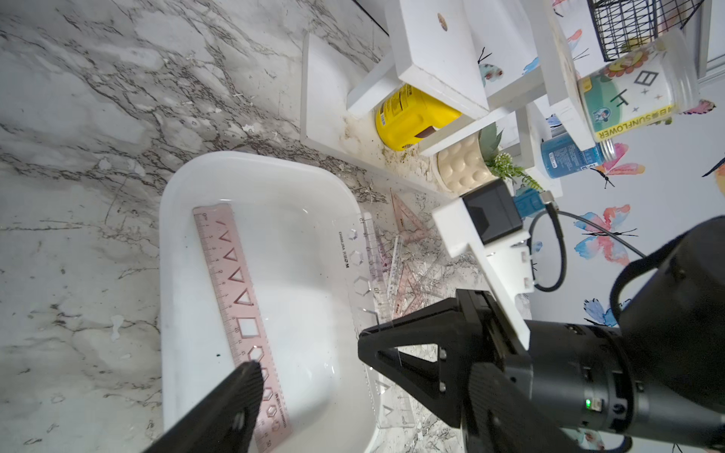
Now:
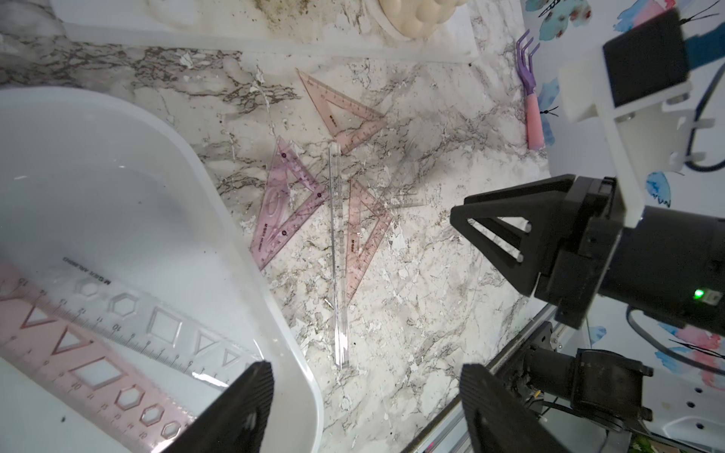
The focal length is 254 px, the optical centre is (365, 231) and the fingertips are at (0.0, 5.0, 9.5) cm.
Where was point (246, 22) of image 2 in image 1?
[376, 159]
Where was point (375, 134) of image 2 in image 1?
[422, 239]
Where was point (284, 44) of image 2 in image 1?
[388, 174]
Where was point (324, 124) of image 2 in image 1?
[396, 223]
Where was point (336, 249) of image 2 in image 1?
[388, 306]
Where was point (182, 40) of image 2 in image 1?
[345, 157]
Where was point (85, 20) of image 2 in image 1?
[313, 137]
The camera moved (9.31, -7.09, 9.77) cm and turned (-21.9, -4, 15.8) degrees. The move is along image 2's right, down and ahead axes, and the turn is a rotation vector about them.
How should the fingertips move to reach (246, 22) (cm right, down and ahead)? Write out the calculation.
In image 1: (376, 159)
Lens distortion: small
With the camera's turn undone = (376, 159) rotated by (21.9, 4, -15.8) degrees = (358, 32)
Disparity in x = 358 - 246 = 112 px
Pixels from centre = 358 - 365 = -7 px
Depth = (focal length * move right - pixels from centre * move ahead) / disparity = (254 * 9.31 - (-7) * 9.77) / 112 = (2364.74 - (-68.39)) / 112 = 2433.13 / 112 = 21.7 cm
Right of the camera ≈ -10.2 cm
Down from the camera ≈ -16.7 cm
Offset = (right, down, depth) - fingertips = (-10.2, -16.7, 21.7) - (0.0, 5.0, 9.5) = (-10.2, -21.7, 12.2) cm
Is that point where the fingertips would close? no
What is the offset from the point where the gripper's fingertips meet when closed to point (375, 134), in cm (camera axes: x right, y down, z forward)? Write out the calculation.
In image 1: (422, 239)
Lens distortion: small
With the camera's turn undone = (422, 239) rotated by (21.9, 4, -15.8) degrees = (432, 118)
Disparity in x = 432 - 375 = 57 px
Pixels from centre = 432 - 365 = 67 px
Depth = (focal length * move right - pixels from centre * move ahead) / disparity = (254 * 9.31 - 67 * 9.77) / 57 = (2364.74 - 654.59) / 57 = 1710.15 / 57 = 30.0 cm
Right of the camera ≈ 1.2 cm
Down from the camera ≈ -10.8 cm
Offset = (right, down, depth) - fingertips = (1.2, -10.8, 30.0) - (0.0, 5.0, 9.5) = (1.2, -15.8, 20.5) cm
Is that point where the fingertips would close? no
